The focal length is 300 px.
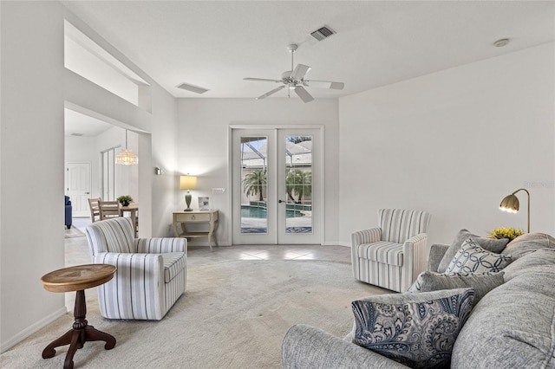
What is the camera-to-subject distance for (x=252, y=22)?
10.1 ft

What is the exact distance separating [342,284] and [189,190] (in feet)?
11.6

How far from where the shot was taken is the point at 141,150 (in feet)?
16.0

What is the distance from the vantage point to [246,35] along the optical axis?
11.0 feet

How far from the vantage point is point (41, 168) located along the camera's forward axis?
2646 millimetres

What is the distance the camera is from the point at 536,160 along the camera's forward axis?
145 inches

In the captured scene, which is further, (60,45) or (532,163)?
(532,163)

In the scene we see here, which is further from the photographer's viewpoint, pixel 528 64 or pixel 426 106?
pixel 426 106

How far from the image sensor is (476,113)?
4164 millimetres

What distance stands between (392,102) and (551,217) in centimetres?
268

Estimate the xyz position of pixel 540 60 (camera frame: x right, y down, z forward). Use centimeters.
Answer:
(318, -150, 364)

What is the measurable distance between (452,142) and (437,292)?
12.9 feet

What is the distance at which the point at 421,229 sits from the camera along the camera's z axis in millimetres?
3711

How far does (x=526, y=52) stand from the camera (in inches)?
147

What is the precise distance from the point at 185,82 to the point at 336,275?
3.79 meters

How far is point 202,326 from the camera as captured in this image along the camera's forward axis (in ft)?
8.68

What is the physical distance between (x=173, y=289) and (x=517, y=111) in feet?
15.1

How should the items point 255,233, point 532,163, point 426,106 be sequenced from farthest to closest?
point 255,233
point 426,106
point 532,163

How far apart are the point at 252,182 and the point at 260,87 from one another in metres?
1.80

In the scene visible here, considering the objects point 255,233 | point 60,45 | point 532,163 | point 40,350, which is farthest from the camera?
point 255,233

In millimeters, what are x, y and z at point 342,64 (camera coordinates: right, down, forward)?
(915, -1679, 4207)

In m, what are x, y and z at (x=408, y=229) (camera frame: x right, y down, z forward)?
(1.66, 0.58, 3.81)

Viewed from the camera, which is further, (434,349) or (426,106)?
(426,106)
